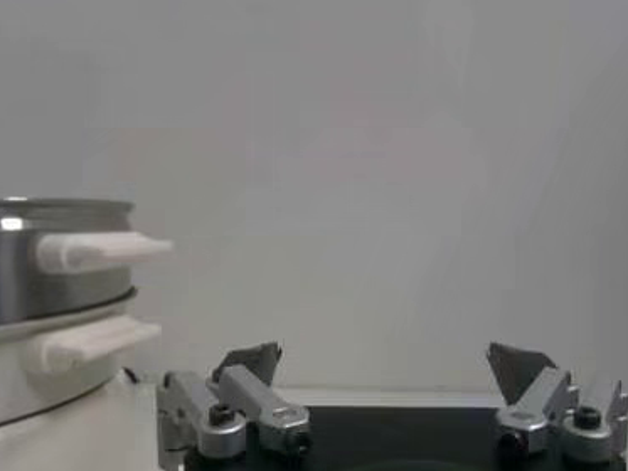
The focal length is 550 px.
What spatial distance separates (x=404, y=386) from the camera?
0.66 m

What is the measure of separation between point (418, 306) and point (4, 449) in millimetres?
444

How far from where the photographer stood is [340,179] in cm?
66.1

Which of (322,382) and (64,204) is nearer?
(64,204)

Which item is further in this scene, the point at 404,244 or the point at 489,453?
the point at 404,244

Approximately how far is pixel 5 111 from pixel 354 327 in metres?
0.53

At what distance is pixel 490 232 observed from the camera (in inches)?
24.83

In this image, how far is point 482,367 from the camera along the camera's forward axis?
644 mm

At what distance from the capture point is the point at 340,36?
0.65 metres

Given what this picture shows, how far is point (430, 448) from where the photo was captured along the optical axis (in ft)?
0.48

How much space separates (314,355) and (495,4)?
0.47m

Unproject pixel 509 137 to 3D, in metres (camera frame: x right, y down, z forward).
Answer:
(0.226, -0.114, 0.618)

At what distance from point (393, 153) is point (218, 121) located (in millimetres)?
220

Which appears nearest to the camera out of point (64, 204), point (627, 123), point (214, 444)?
point (214, 444)

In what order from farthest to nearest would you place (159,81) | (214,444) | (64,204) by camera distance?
(159,81) > (64,204) > (214,444)

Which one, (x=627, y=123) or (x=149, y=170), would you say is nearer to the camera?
(x=627, y=123)

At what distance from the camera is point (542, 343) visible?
62.9 cm

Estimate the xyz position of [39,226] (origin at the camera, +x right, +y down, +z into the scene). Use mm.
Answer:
(-162, -6, 340)

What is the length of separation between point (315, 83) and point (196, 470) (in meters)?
0.57

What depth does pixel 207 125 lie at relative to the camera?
0.69m

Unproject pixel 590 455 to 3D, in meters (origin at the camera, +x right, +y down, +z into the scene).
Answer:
(0.073, 0.058, 0.140)

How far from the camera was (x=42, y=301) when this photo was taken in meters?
0.34

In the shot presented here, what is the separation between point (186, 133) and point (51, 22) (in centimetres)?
23.2
